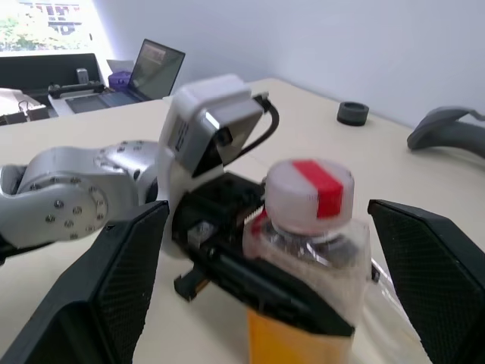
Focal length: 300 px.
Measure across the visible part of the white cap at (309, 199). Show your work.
Actual span ≈ 3.6 cm
Edge pixels: (309, 159), (309, 234)
Span in pixels = 234 - 159 = 75 px
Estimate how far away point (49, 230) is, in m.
0.198
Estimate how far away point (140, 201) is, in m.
0.213
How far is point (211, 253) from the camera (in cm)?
15.6
